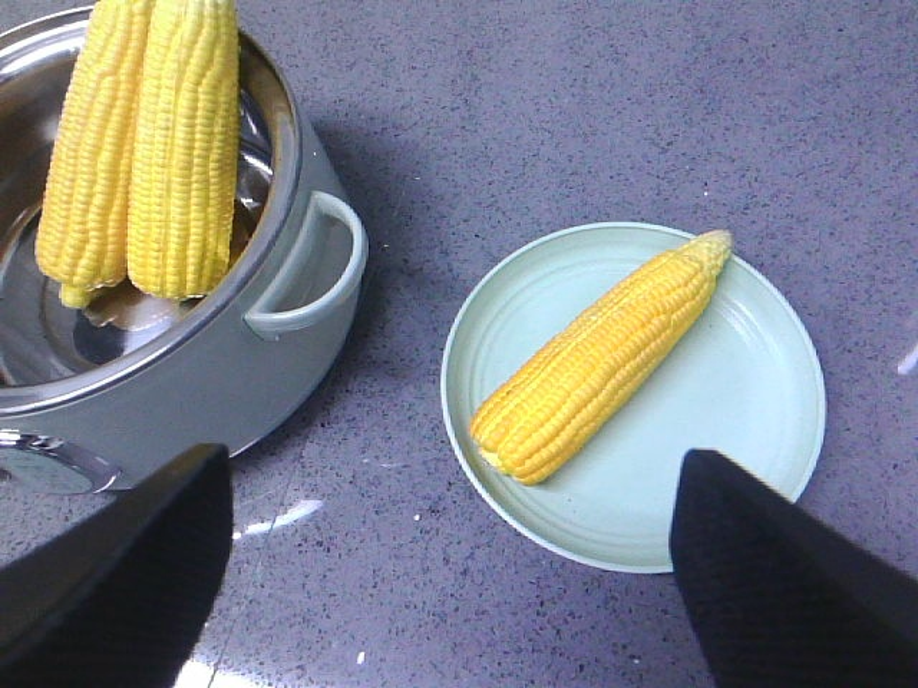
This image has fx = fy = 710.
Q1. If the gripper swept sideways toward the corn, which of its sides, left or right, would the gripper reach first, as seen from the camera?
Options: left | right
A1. left

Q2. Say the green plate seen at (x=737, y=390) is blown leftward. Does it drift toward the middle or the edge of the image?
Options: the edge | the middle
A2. the middle

